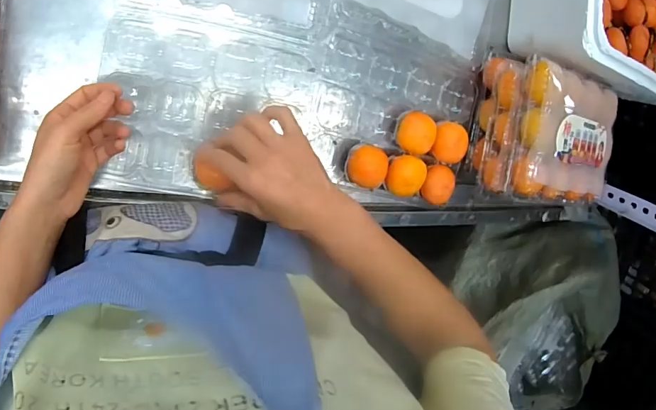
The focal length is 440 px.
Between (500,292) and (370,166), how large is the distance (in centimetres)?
39.2

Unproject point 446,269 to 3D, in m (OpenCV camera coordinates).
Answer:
(0.222, 0.120, 0.782)

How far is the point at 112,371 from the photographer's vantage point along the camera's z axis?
202 millimetres

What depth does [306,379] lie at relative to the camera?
8.86 inches

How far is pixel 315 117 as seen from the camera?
49.0 cm

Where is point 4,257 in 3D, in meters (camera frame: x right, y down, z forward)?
(-0.241, 0.048, 0.265)

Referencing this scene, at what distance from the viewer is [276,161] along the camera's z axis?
38.3 centimetres

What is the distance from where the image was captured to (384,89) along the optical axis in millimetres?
514

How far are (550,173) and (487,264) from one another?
1.013ft

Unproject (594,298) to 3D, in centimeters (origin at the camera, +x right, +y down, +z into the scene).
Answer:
(52.8, 18.9, 71.8)

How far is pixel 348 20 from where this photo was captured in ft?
1.531

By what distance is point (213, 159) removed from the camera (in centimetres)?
40.2

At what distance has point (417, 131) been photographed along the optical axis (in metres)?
0.510

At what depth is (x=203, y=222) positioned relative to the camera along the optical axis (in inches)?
15.41
